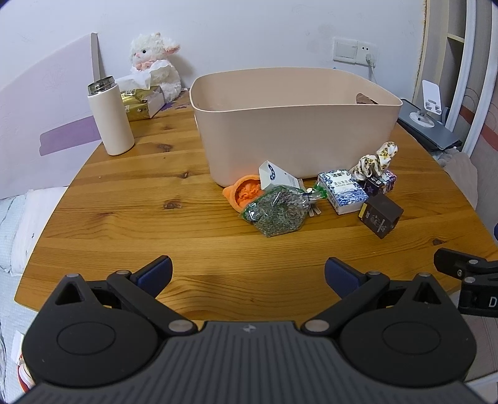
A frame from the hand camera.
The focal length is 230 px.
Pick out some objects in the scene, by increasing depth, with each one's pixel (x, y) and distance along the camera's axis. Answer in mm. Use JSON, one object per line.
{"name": "small black box", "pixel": [378, 213], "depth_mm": 235}
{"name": "beige storage bin", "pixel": [308, 122], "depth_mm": 241}
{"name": "green plastic bag", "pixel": [281, 209], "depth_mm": 245}
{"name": "white card", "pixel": [271, 175], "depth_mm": 255}
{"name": "blue white box", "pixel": [345, 194], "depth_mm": 268}
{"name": "patterned scrunchie", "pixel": [368, 165], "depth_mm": 269}
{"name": "small purple box", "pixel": [373, 185], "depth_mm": 283}
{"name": "orange plush toy", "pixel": [247, 188], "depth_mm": 285}
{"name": "white bottle", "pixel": [107, 106], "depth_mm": 336}
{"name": "gold tissue pack", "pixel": [139, 104], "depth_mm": 500}
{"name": "white phone stand", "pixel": [431, 93], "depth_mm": 504}
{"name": "white plush sheep", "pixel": [150, 53], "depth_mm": 507}

